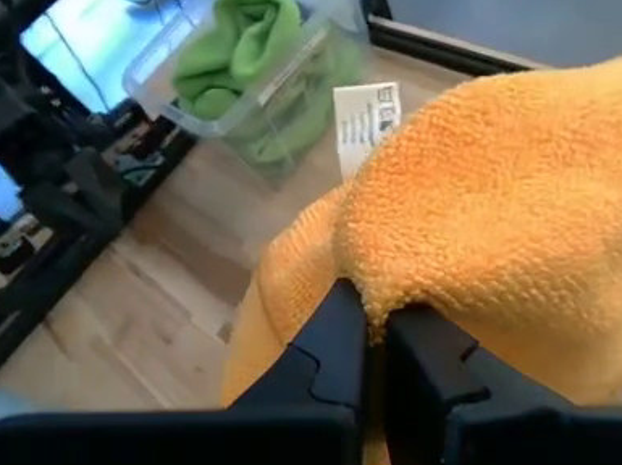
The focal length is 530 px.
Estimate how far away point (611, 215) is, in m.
0.107
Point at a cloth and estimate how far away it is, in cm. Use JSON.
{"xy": [226, 63], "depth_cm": 53.6}
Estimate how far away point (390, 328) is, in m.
0.085
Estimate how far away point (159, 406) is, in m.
0.541
